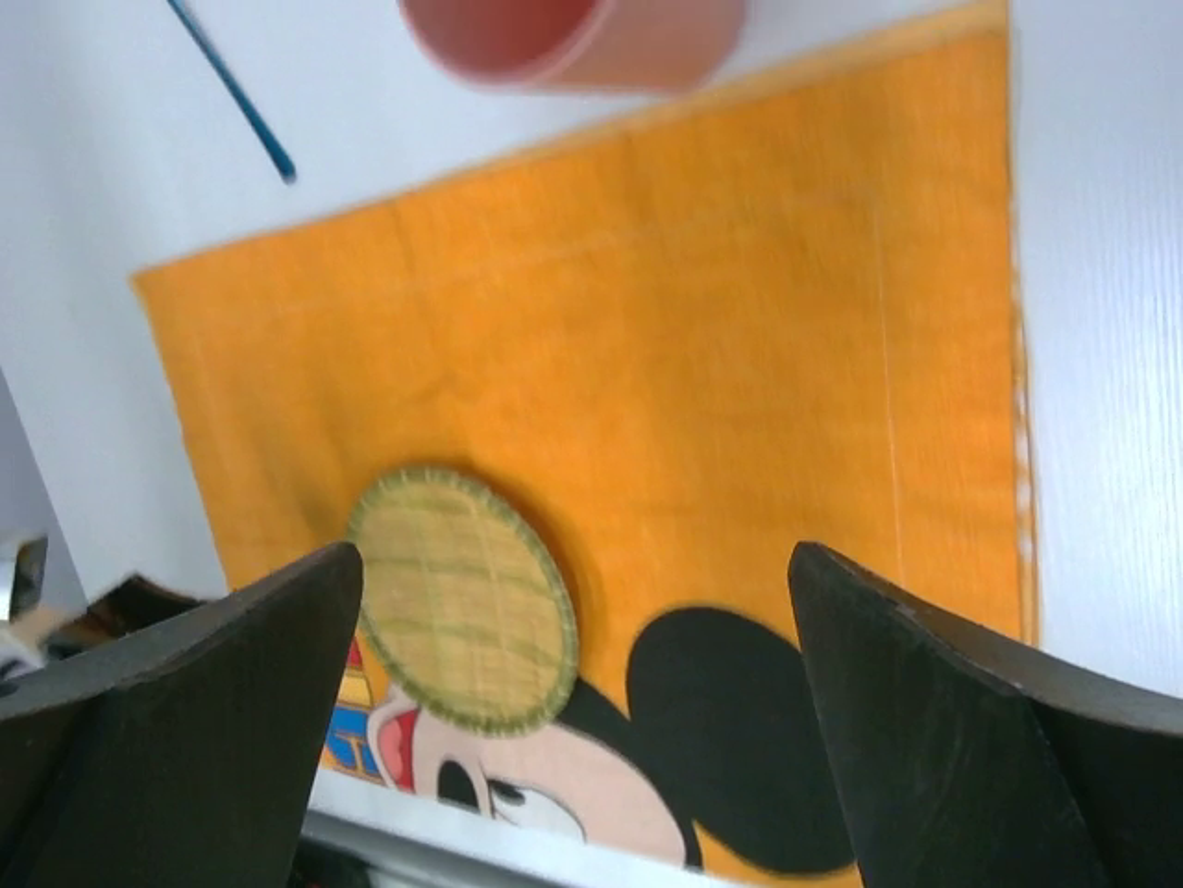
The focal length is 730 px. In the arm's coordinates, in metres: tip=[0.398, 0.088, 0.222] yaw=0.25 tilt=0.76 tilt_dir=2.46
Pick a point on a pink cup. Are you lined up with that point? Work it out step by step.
Pink cup: at (618, 56)
Going straight down, the gripper lands at: (803, 387)
Error right in the picture ≈ -0.047 m
Error up in the picture ≈ 0.118 m
Picture right, in the arm's axes = (cos(yaw), sin(yaw)) = (cos(0.25), sin(0.25)) = (0.969, 0.247)
Picture up, in the arm's axes = (-sin(yaw), cos(yaw)) = (-0.247, 0.969)
Move = error right × picture right + error up × picture up = -0.047 × (0.969, 0.247) + 0.118 × (-0.247, 0.969) = (-0.075, 0.103) m
Goal = tip + move = (0.398, 0.088) + (-0.075, 0.103) = (0.323, 0.191) m
Distance to move = √((-0.075)² + 0.103²) = 0.127 m
Lined up (within 0.02 m)? 0.127 ≥ 0.02, so no
